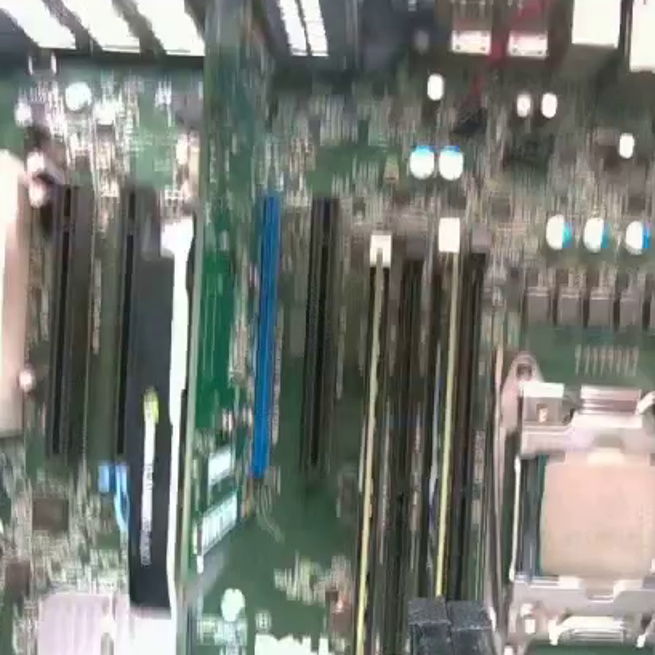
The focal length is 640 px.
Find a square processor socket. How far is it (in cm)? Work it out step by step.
Pixel: (609, 500)
Edge pixels: (604, 580), (610, 450)
Span in pixels = √((610 - 604)² + (580 - 450)²) = 130 px
Physical span ≈ 4.3 cm
Distance from the camera = focal length · physical span / span in pixels = 640 · 4.3 / 130 = 21.2 cm
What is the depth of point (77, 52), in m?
0.21
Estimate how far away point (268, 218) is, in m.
0.21
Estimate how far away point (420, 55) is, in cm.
20.1
